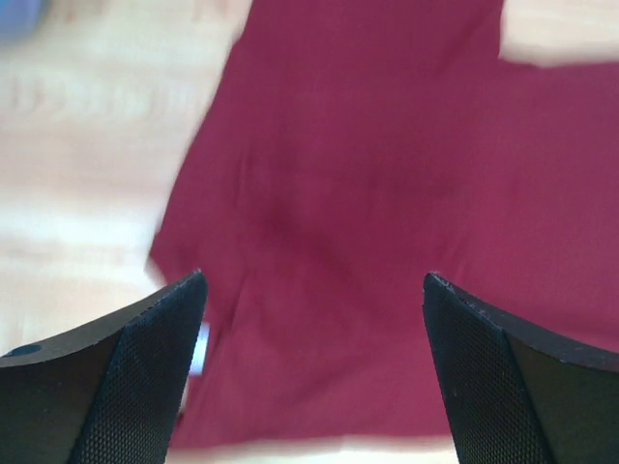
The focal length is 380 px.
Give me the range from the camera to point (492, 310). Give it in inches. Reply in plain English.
Depth: 4.1 inches.
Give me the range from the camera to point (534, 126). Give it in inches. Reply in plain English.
Depth: 12.4 inches.
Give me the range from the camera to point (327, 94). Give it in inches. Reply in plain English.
Depth: 11.9 inches.
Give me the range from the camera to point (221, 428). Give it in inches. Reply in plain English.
Depth: 12.9 inches.
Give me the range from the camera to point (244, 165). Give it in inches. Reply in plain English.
Depth: 12.0 inches.
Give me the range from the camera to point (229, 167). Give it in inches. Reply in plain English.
Depth: 12.0 inches.
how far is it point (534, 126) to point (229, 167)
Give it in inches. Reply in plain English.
Close to 10.1 inches.
